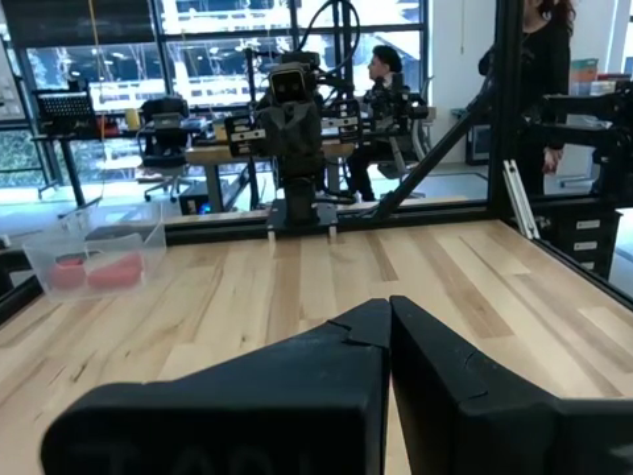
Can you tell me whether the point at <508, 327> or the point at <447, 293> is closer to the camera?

The point at <508, 327>.

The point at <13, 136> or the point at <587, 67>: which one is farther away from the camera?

The point at <13, 136>.

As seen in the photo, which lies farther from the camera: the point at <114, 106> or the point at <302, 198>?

The point at <114, 106>.

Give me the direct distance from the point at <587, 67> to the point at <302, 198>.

354.5 cm.

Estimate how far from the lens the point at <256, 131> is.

60.9 cm.

